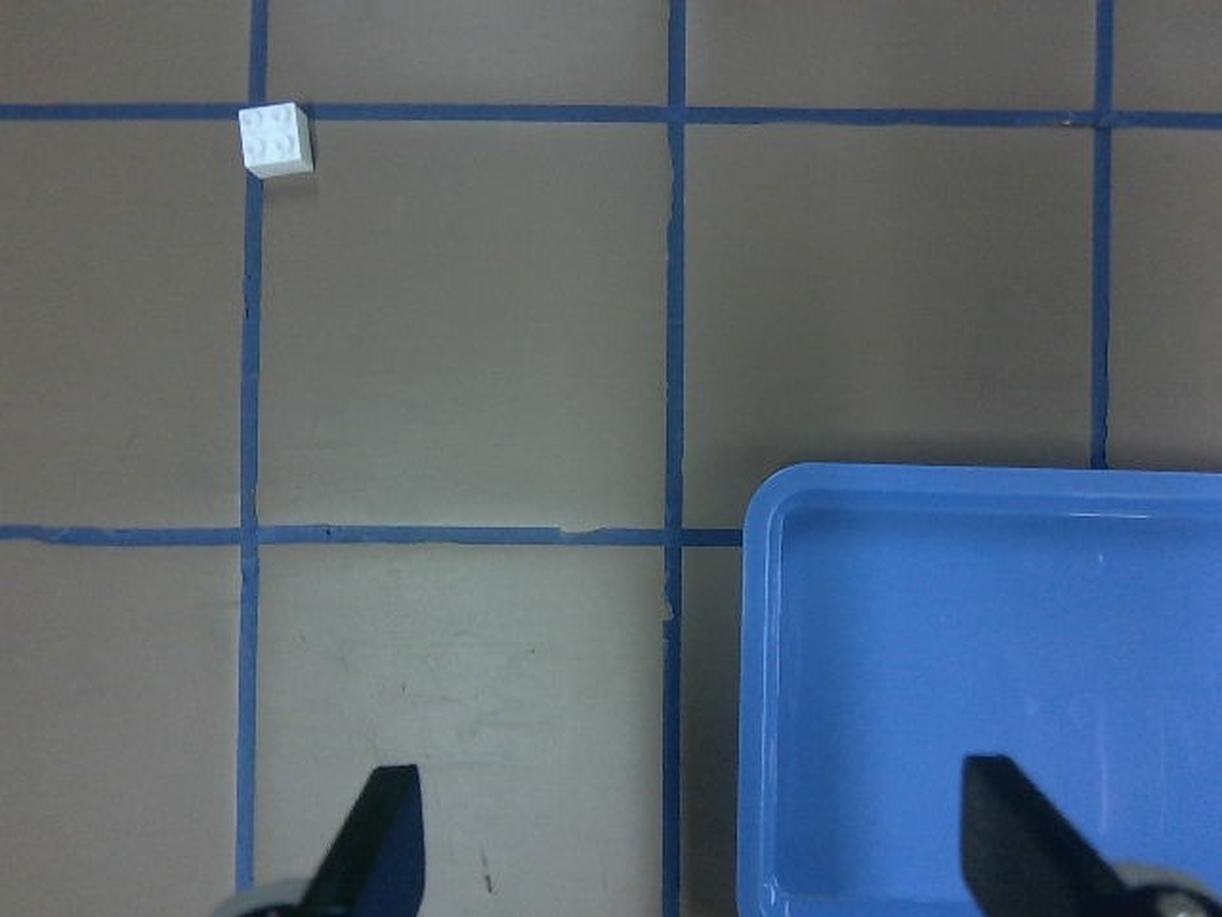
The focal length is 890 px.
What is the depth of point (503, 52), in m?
0.498
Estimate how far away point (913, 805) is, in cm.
49.5
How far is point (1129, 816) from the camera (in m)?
0.495
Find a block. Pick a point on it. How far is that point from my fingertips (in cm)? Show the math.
Where the fingertips would meet: at (684, 779), depth: about 16.0 cm
Block: at (273, 128), depth: about 47.8 cm
Forward = object depth - fingertip depth = 47.8 - 16.0 = 31.8 cm
Right of the fingertips: about -19.7 cm
Down from the fingertips: about -23.8 cm
Distance = sqrt(forward^2 + right^2 + down^2) = sqrt(31.8^2 + (-19.7)^2 + (-23.8)^2) = 44.3 cm
